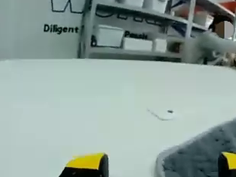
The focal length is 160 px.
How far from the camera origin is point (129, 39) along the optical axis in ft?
7.158

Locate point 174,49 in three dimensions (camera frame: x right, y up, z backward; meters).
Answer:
(1.018, 0.722, -2.849)

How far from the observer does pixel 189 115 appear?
267 mm

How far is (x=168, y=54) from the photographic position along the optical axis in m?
2.334

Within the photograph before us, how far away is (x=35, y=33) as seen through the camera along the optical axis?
6.663 ft

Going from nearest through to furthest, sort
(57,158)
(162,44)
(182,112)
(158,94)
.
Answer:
(57,158), (182,112), (158,94), (162,44)

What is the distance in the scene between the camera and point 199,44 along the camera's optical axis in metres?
1.509

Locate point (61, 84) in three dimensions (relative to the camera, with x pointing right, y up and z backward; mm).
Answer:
(-142, 10, -389)

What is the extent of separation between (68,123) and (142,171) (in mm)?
125

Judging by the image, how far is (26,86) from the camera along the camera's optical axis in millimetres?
351

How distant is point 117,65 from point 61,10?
6.254 feet

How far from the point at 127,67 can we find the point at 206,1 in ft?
9.176

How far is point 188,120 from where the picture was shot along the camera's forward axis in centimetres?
25.0

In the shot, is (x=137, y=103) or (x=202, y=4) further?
(x=202, y=4)

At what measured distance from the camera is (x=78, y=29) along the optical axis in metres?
2.274

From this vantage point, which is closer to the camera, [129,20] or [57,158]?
[57,158]

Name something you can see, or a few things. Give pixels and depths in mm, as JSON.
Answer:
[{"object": "white table", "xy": [51, 123], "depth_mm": 218}]

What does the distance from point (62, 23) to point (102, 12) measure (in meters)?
0.622
